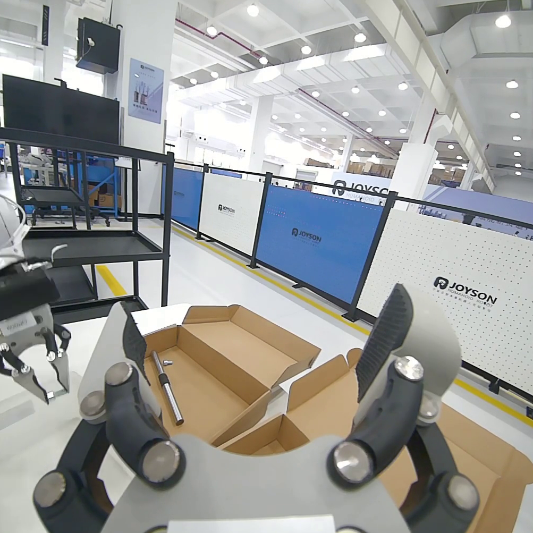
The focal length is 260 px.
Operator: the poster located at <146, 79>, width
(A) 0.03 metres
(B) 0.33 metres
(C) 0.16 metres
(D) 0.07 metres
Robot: (B) 0.33 metres
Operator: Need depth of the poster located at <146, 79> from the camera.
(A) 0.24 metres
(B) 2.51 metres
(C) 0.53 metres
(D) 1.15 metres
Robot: (B) 2.51 metres
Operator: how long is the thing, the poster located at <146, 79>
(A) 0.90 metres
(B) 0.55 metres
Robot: (B) 0.55 metres
